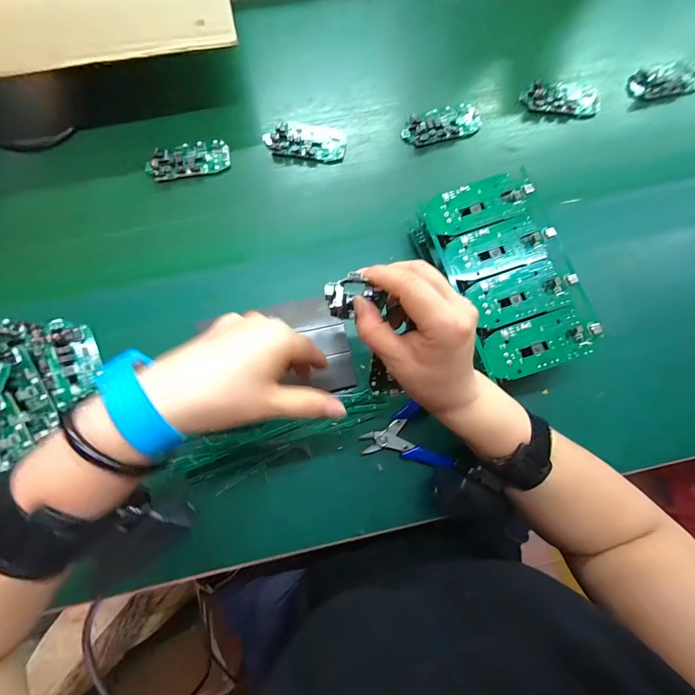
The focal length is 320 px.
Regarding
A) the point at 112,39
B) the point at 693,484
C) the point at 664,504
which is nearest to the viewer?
the point at 112,39

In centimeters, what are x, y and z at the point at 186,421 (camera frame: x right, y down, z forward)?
(-8.9, 4.1, 17.9)

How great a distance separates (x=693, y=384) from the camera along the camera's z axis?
1.817 ft

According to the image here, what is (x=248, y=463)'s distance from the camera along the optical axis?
1.038 feet

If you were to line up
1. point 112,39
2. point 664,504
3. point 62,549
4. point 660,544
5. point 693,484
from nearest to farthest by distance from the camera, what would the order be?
point 62,549 < point 660,544 < point 112,39 < point 693,484 < point 664,504

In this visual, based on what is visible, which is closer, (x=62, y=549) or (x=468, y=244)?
(x=62, y=549)

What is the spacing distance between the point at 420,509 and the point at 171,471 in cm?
24.4

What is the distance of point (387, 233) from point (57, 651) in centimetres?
66.2

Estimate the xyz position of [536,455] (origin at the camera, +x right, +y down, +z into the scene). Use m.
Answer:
(0.146, 0.084, 0.248)

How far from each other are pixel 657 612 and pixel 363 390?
0.879ft

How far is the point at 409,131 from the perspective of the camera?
394 mm

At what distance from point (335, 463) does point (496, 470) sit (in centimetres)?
14.5

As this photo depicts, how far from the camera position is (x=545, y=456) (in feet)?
0.82

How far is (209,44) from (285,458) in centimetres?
44.6

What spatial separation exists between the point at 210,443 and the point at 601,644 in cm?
31.1

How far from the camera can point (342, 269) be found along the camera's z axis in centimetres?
40.6

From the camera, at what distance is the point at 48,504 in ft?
0.53

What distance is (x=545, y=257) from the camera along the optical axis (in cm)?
29.4

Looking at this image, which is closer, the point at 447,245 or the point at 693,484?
the point at 447,245

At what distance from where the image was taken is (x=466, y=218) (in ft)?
1.01

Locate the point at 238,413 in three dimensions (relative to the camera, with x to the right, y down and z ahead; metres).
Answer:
(-0.066, 0.040, 0.195)

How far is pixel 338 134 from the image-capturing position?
39.7 cm
